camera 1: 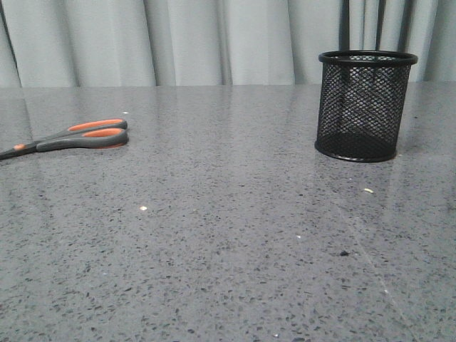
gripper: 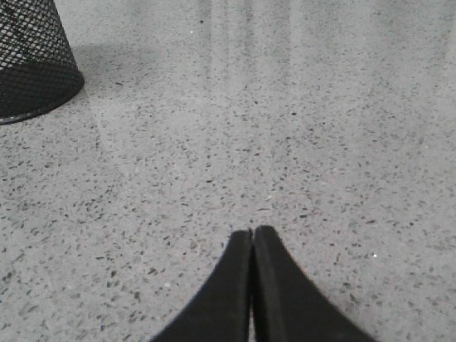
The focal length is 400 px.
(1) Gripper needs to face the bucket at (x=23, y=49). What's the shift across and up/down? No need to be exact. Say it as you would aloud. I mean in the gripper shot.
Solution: left: fourteen centimetres / up: four centimetres
